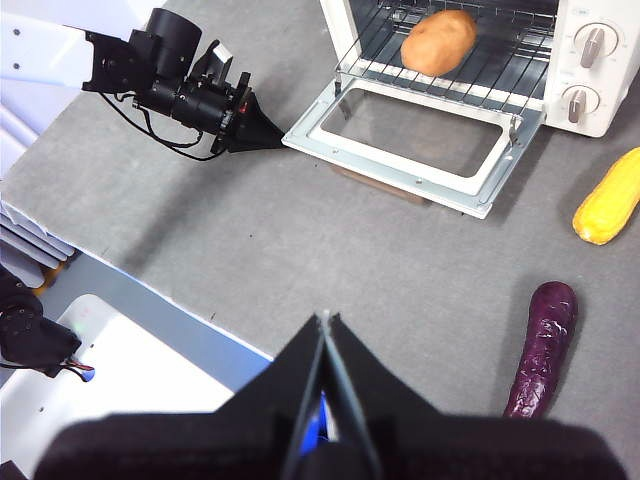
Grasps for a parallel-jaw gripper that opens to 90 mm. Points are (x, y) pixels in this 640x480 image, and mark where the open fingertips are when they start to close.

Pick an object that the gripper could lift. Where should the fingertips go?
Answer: [[510, 342], [577, 362]]

